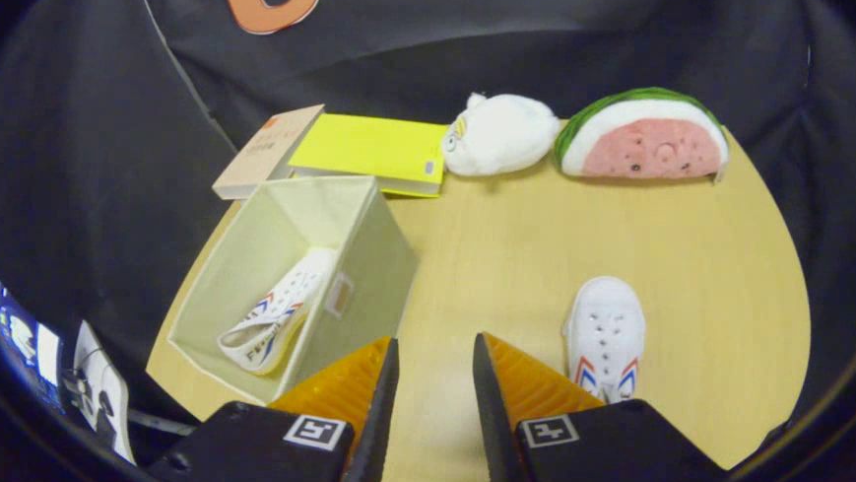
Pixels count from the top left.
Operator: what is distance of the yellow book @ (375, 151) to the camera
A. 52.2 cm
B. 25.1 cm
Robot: A
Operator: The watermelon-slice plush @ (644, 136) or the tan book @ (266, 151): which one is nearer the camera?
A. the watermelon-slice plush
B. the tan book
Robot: A
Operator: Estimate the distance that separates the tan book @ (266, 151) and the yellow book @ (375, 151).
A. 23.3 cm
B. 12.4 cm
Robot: A
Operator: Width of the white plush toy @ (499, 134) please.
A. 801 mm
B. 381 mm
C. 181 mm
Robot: C
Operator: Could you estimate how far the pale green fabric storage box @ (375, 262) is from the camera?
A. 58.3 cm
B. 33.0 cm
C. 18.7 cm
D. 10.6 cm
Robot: B
